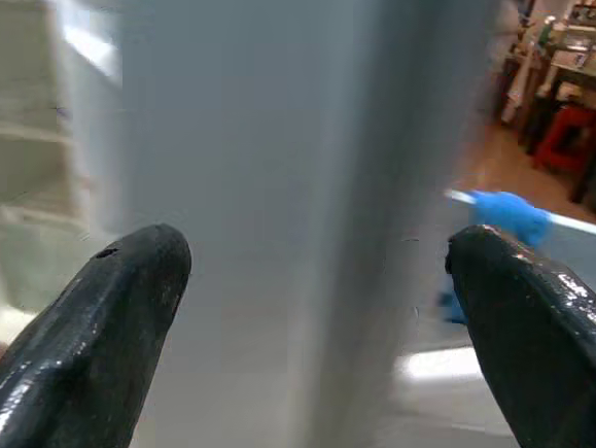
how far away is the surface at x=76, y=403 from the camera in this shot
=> 5.7 cm.
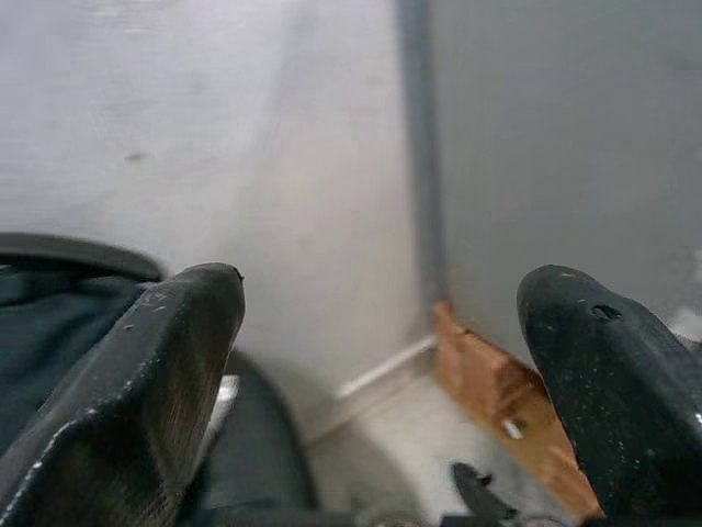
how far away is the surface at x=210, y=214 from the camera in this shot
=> 59.4 cm.
